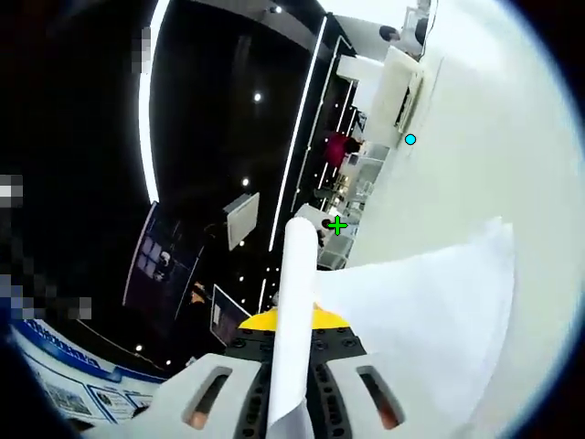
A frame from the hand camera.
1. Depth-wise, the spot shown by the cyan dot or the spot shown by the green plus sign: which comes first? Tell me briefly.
Closer: the spot shown by the cyan dot
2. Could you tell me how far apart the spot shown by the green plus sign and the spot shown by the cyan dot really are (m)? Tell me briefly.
approx 2.93 m
